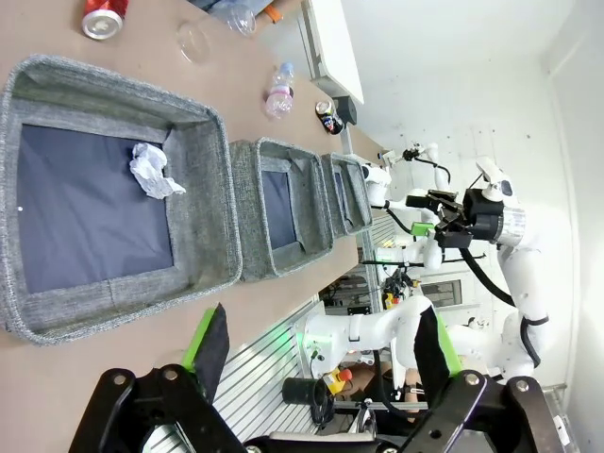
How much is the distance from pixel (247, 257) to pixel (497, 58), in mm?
approximately 3717mm
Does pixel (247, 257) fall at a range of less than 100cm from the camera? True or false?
true
